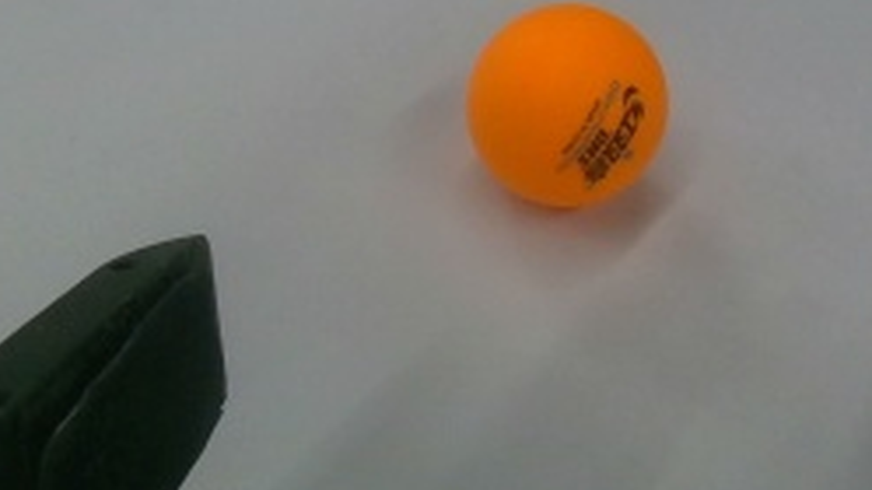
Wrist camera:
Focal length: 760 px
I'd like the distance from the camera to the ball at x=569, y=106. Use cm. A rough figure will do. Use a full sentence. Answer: In this image, the depth of the ball at x=569, y=106 is roughly 14 cm.
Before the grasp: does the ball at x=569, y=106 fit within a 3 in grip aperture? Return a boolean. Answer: True
